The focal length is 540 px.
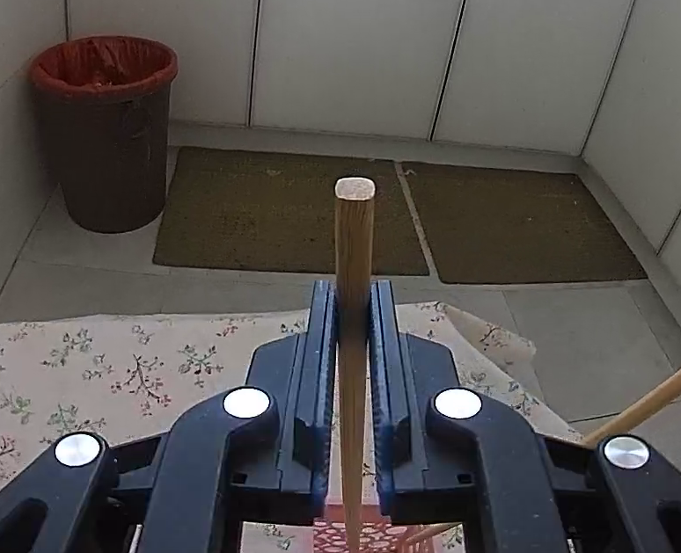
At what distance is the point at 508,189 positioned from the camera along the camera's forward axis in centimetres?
123.3

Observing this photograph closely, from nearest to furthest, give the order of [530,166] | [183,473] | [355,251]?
[183,473] → [355,251] → [530,166]

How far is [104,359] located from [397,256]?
0.659 meters

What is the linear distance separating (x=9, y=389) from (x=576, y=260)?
3.395ft

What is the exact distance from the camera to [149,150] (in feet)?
2.873

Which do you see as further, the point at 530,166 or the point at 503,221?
the point at 530,166

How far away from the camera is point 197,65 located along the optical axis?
1.009 metres

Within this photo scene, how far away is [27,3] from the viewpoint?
716 mm

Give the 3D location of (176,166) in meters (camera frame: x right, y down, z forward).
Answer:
(-0.356, -0.228, 1.118)

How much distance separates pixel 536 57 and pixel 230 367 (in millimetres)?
953

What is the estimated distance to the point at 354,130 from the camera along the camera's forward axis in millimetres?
1155

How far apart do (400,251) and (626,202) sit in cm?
52.3

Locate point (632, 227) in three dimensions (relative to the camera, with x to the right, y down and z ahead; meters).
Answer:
(0.655, -0.086, 1.096)

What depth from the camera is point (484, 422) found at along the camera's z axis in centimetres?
7.9

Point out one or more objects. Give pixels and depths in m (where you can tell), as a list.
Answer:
- floral tablecloth [75, 383]: 0.424 m
- pink perforated holder [356, 542]
- chopstick [353, 258]: 0.110 m

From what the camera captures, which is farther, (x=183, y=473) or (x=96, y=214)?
(x=96, y=214)

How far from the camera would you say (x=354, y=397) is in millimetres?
135

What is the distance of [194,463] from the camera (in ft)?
0.240
